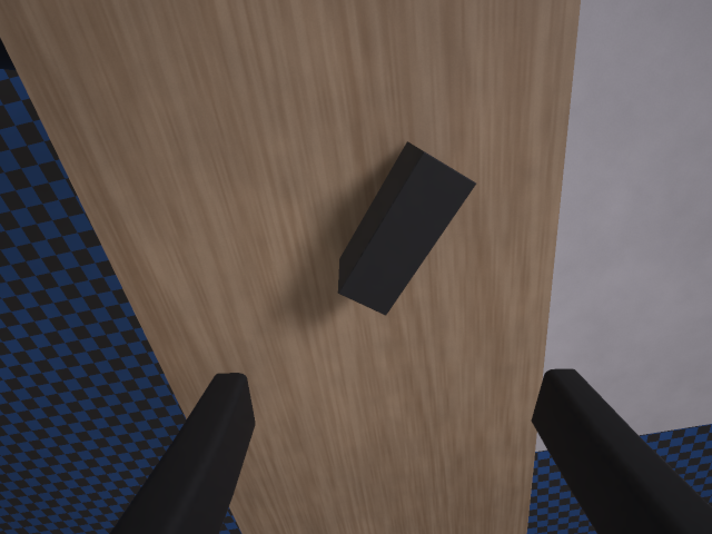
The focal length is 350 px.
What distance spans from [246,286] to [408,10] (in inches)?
7.81

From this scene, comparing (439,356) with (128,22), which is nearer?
(128,22)

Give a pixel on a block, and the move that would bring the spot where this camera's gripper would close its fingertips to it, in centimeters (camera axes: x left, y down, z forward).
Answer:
(401, 228), offset (-1.4, -5.6, 9.2)

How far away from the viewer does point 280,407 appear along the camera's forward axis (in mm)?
307

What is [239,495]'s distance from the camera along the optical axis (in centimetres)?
35.6

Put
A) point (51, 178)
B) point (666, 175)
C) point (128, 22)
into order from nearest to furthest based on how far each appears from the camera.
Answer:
point (128, 22)
point (666, 175)
point (51, 178)

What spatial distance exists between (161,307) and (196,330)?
30mm

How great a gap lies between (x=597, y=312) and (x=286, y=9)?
29.6 cm

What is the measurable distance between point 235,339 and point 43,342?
128.0cm

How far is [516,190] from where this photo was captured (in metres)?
0.230

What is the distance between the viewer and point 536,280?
259mm

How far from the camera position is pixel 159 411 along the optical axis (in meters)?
1.280

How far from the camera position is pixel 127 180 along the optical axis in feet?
0.729

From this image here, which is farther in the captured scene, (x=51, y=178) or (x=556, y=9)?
(x=51, y=178)

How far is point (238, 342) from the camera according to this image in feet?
0.906

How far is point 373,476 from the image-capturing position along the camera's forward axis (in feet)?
1.141

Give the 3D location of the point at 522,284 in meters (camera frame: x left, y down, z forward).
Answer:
(-0.123, 0.013, 0.260)

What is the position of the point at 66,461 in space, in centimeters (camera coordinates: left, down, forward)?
(114.1, 76.4, 138.0)
